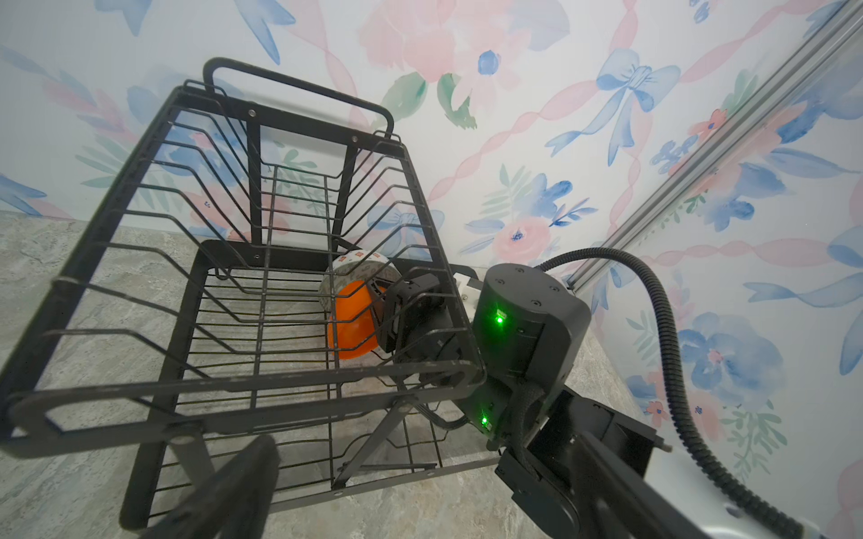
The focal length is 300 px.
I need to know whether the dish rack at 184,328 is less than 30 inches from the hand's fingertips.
yes
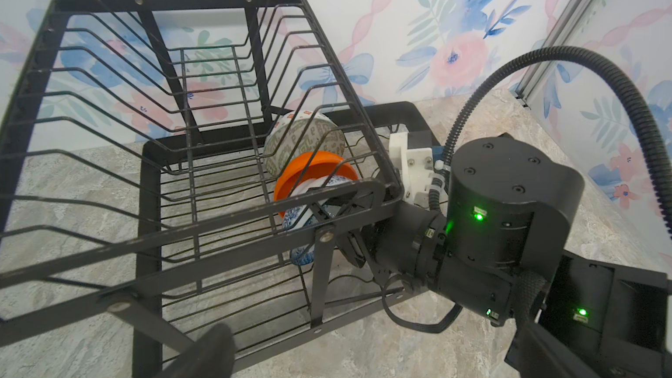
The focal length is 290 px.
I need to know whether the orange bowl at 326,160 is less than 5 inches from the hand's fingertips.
no
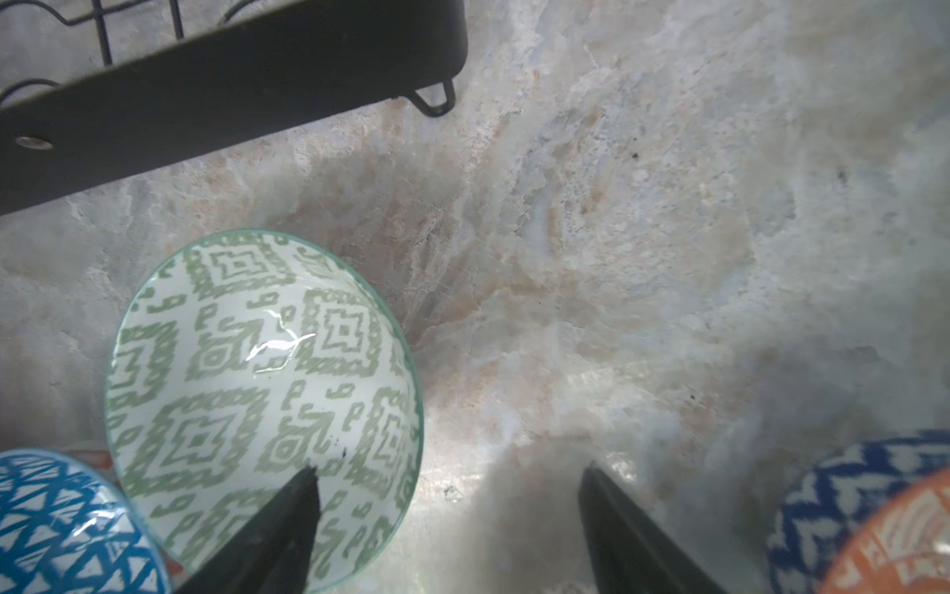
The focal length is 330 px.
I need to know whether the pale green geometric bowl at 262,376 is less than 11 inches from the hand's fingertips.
yes
